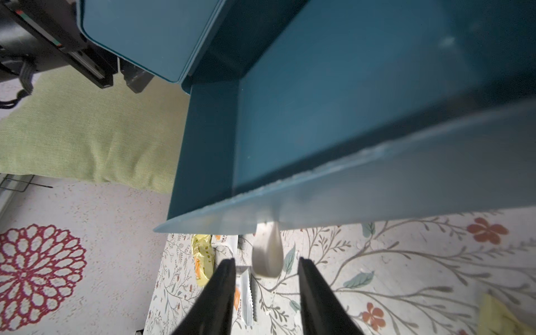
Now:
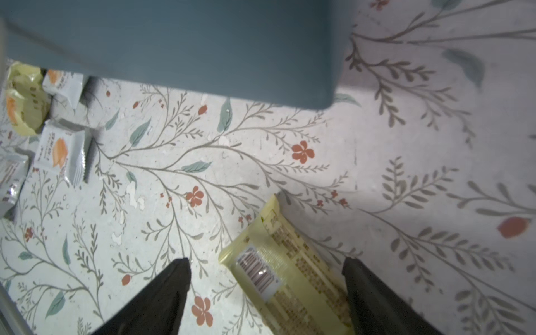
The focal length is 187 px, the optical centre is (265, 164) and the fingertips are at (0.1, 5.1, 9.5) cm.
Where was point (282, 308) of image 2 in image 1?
out of view
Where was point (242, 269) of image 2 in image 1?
out of view
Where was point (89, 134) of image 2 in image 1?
[249, 272]
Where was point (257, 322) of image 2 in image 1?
out of view
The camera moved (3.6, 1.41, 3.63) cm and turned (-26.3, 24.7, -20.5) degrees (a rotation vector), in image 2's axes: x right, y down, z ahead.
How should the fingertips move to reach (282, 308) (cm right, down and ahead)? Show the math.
In image 1: out of view, so can't triangulate
Depth ≈ 9.6 cm
Right of the camera ≈ 0.9 cm
Down from the camera ≈ 6.9 cm
From the fingertips = (right, down, depth) − fingertips = (0.9, 6.9, 9.6) − (0.1, 5.1, 9.5) = (0.8, 1.8, 0.1) cm
Is that point where the fingertips would close? maybe
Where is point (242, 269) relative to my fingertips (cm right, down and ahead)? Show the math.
In image 1: out of view, so can't triangulate
Depth ≈ 10.6 cm
Right of the camera ≈ -1.3 cm
Down from the camera ≈ 5.5 cm
From the fingertips = (right, down, depth) − fingertips = (-1.3, 5.5, 10.6) − (0.1, 5.1, 9.5) = (-1.4, 0.4, 1.1) cm
Is that point where the fingertips would close? maybe
